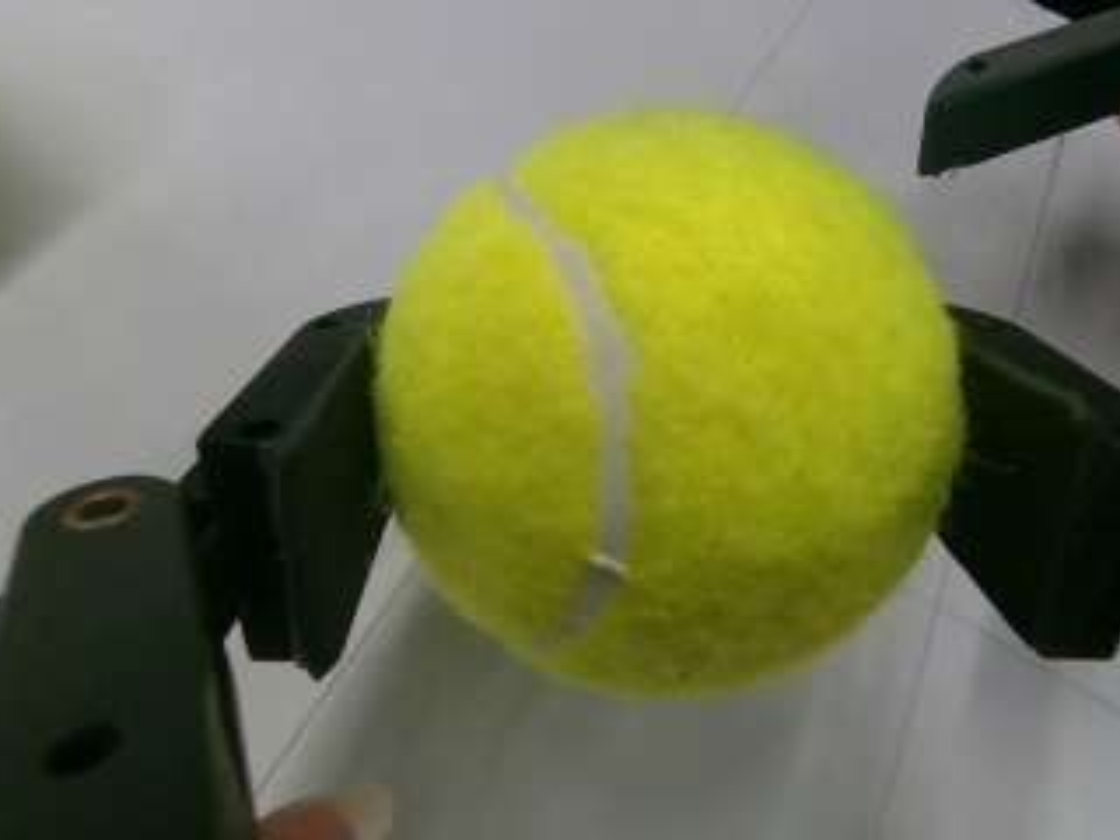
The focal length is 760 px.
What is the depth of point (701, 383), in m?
0.073
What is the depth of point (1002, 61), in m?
0.145
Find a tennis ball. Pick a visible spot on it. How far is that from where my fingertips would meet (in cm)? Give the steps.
Where the fingertips would meet: pixel (635, 387), depth ~ 10.8 cm
Tennis ball: pixel (670, 400), depth ~ 7.3 cm
Forward = object depth - fingertip depth = 7.3 - 10.8 = -3.5 cm
Right of the fingertips ~ 0.2 cm
Down from the fingertips ~ 0.3 cm
Total distance = sqrt(forward**2 + right**2 + down**2) = sqrt((-3.5)**2 + 0.2**2 + 0.3**2) = 3.5 cm
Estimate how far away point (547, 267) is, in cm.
7.6
